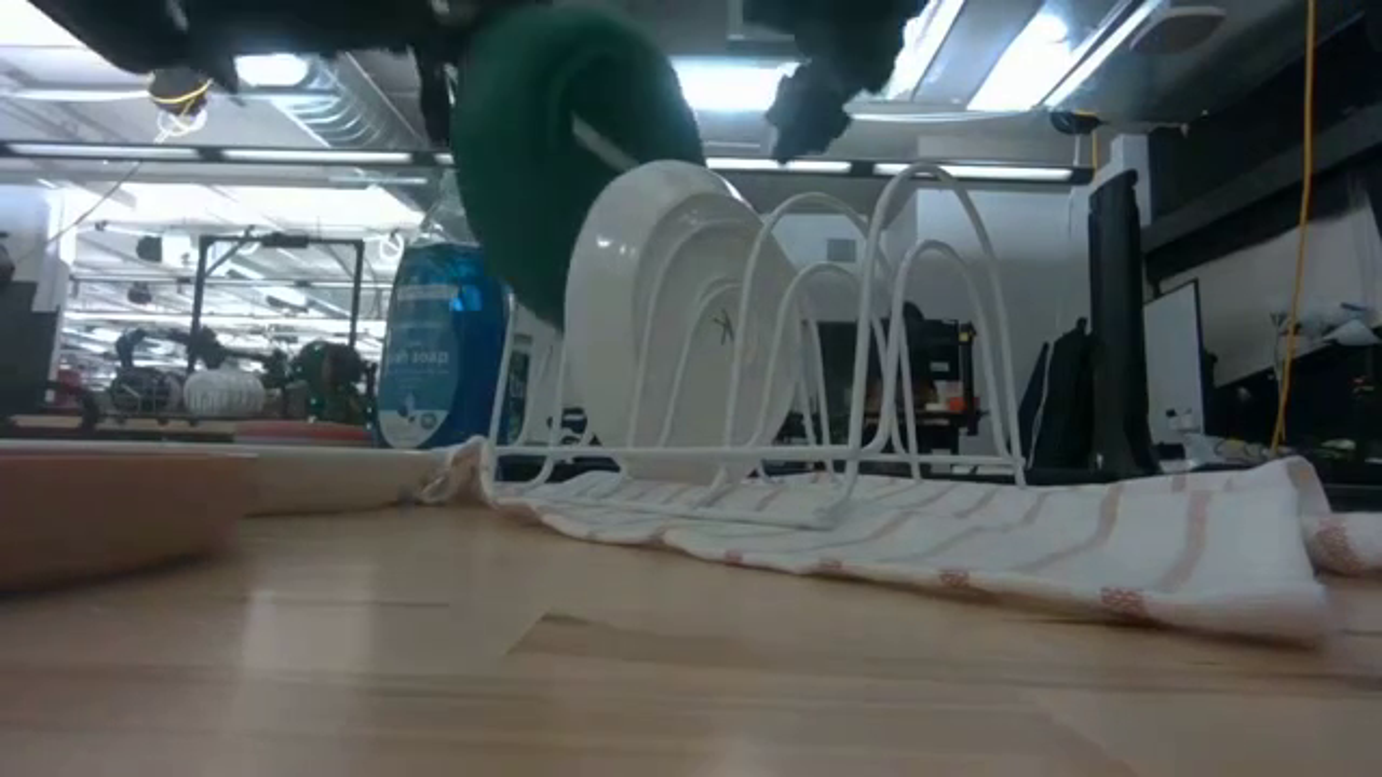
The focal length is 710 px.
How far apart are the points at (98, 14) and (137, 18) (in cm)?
1.7
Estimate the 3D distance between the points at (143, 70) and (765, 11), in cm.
40.0
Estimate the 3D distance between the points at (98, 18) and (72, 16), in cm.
1.5
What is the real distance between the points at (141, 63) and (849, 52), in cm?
43.7
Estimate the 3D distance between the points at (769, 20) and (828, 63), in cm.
8.9
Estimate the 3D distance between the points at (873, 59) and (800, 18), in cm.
8.5
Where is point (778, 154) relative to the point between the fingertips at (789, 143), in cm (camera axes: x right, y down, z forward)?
-0.5, 0.1, 1.8
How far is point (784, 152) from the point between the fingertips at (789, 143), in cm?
1.9
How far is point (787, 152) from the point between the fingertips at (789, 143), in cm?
2.0
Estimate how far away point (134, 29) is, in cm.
40.5
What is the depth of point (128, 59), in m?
0.428
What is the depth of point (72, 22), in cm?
40.3
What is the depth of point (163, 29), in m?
0.420
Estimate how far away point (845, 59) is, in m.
0.435
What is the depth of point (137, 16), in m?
0.399
